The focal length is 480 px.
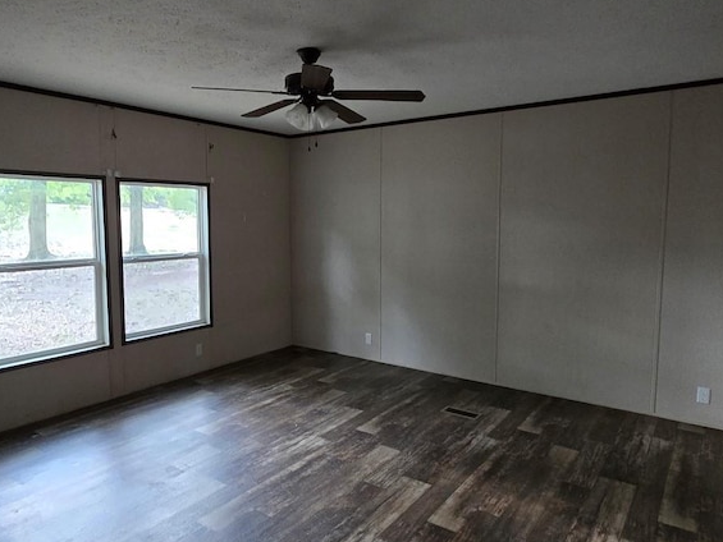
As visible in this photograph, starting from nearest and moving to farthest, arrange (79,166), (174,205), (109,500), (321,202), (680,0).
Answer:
1. (680,0)
2. (109,500)
3. (79,166)
4. (174,205)
5. (321,202)

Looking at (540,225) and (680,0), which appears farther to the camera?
(540,225)

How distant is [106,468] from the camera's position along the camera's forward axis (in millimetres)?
3112

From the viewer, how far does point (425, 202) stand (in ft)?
16.4

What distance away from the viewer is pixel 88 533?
8.14ft

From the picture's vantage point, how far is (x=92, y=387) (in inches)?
164

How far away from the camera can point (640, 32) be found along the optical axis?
2584 millimetres

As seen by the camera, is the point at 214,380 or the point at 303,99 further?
the point at 214,380

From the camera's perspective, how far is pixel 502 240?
4584mm

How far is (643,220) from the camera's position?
3.91 metres

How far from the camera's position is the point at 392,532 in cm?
254

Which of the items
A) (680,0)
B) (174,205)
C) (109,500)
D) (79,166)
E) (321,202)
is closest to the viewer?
(680,0)

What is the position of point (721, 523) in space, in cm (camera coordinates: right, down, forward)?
(191, 134, 262)

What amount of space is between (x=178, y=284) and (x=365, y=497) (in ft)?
10.0

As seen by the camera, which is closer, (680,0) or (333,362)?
(680,0)

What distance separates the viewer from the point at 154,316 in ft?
15.4

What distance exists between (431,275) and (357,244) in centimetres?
100

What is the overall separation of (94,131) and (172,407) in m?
2.48

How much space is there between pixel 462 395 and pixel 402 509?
1.91m

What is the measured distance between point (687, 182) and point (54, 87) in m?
4.95

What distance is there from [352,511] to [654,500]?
1.74 m

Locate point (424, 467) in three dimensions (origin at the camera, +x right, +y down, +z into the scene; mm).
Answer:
(412, 1293, 3194)

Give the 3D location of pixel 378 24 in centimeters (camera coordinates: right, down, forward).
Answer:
(9, -129, 246)
